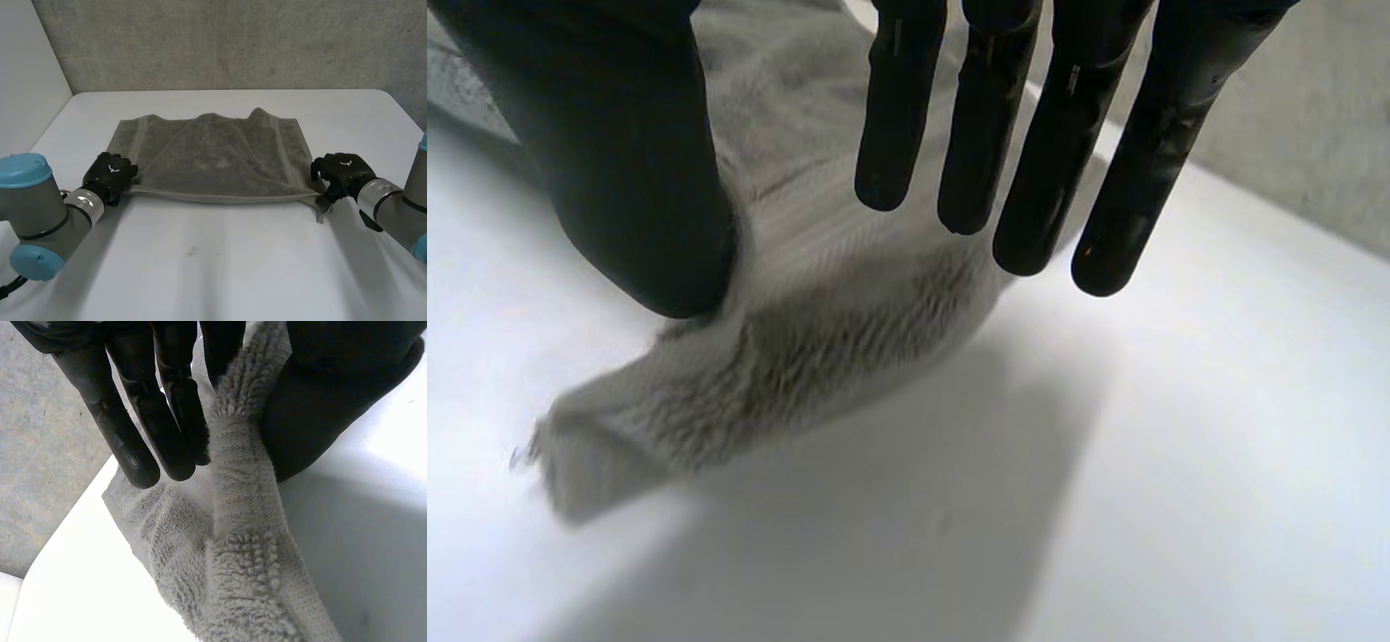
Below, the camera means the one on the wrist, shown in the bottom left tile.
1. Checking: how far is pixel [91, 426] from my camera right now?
573mm
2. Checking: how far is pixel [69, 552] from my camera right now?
434mm
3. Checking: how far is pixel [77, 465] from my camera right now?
576mm
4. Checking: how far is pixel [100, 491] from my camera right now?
507mm
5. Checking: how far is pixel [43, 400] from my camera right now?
521mm
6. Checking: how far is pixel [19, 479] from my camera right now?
528mm
